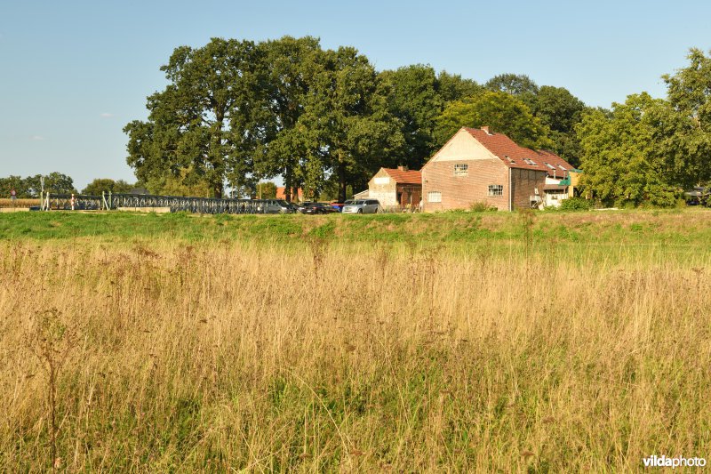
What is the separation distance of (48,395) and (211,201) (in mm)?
47658

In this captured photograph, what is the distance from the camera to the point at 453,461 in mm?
3783

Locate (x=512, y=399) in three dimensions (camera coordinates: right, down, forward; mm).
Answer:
(1281, 1328, 4734)

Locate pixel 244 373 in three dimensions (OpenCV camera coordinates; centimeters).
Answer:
(-99, 122, 517)

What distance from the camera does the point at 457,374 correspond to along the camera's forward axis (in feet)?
16.8

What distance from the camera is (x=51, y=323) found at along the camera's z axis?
652 centimetres

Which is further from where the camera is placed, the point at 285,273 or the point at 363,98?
the point at 363,98

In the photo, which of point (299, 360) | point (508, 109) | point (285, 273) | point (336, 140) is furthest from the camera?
point (508, 109)

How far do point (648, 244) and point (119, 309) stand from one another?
23277 millimetres

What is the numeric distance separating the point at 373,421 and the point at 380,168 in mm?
64129

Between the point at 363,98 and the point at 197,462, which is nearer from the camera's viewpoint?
the point at 197,462

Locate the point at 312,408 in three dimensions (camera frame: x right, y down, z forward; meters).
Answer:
(-0.35, 1.41, 4.75)

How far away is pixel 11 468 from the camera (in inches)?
151

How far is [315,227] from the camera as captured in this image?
31641 mm

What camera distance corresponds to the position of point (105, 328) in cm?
662

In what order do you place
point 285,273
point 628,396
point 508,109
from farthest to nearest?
point 508,109 → point 285,273 → point 628,396

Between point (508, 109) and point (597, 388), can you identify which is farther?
point (508, 109)

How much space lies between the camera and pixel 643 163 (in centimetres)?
5075

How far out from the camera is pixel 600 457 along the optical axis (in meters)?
3.91

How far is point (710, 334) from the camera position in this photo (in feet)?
20.6

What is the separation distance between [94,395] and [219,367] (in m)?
1.09

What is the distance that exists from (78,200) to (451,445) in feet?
148

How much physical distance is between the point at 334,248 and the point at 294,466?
38.7ft
